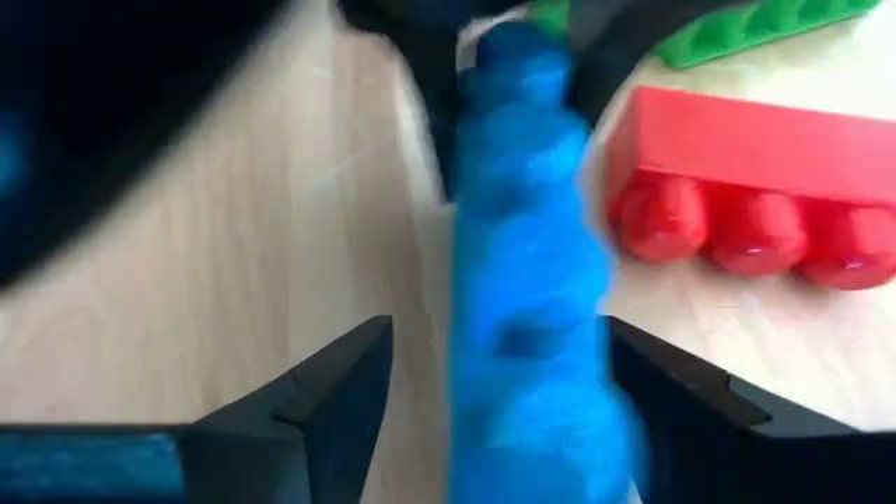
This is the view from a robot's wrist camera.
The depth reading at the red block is 14.7 cm.
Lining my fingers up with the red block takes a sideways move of 8.9 cm right.
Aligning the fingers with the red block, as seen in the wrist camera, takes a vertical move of 2.6 cm up.
